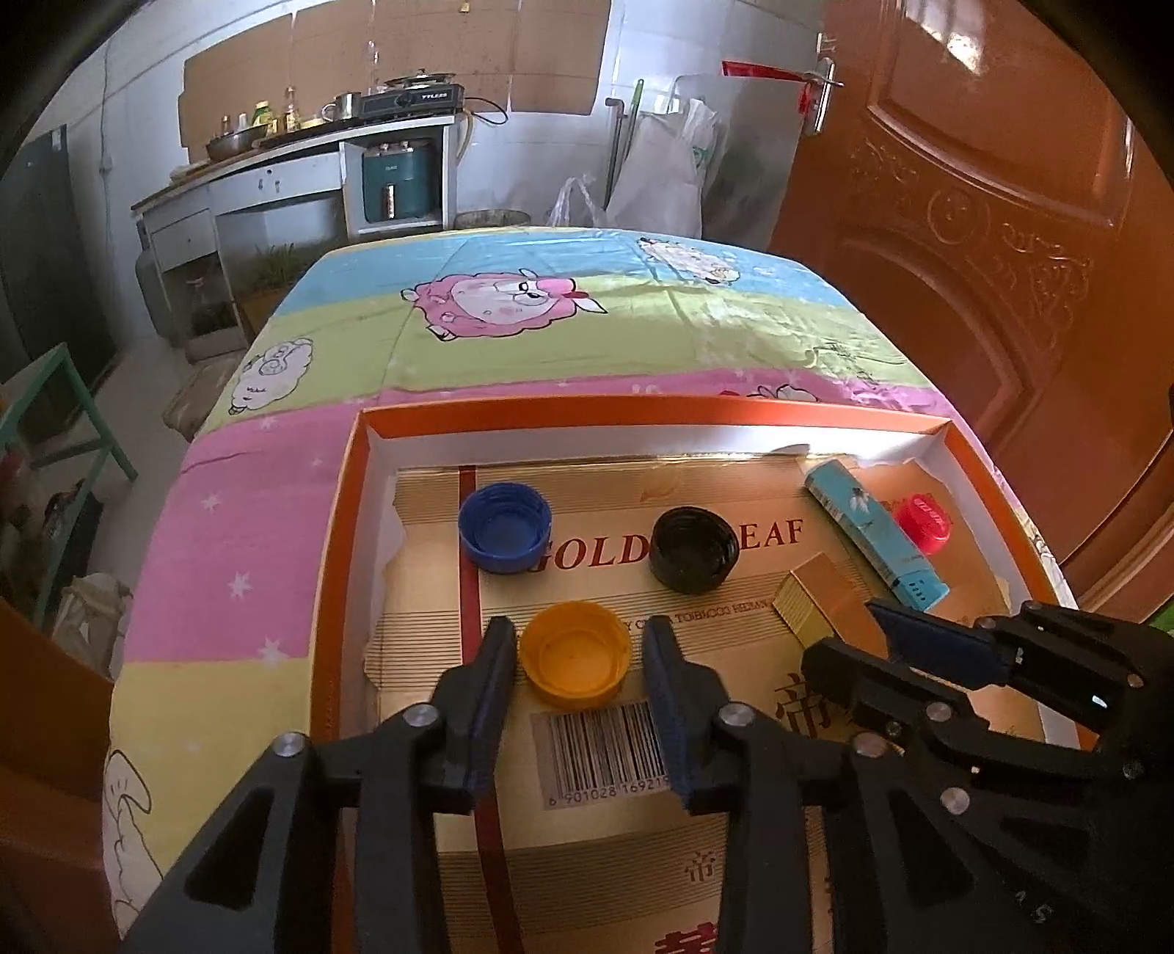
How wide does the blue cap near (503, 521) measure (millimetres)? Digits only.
30
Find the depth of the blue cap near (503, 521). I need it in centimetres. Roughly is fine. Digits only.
15
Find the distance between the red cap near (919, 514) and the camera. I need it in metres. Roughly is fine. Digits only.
0.17
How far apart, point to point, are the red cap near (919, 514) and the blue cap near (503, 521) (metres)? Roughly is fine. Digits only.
0.19
